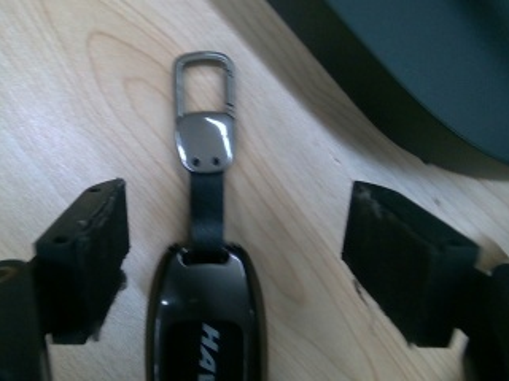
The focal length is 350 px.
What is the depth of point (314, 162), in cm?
12.5
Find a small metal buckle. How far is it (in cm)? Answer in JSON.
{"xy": [204, 129], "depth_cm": 11.7}
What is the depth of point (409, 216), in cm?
7.5
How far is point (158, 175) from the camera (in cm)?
12.6
